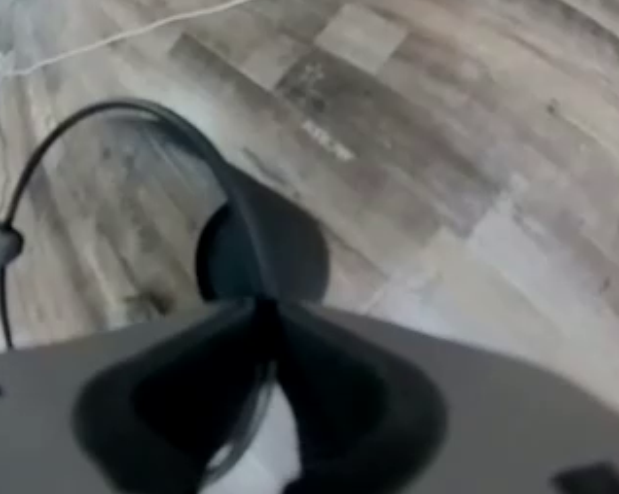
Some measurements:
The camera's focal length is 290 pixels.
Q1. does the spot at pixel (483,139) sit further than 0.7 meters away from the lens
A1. no

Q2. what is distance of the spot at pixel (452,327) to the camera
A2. 0.345 meters

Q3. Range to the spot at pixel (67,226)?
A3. 0.524 meters

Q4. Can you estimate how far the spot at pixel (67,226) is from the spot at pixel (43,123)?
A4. 0.381 meters

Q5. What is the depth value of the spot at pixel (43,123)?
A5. 0.581 meters

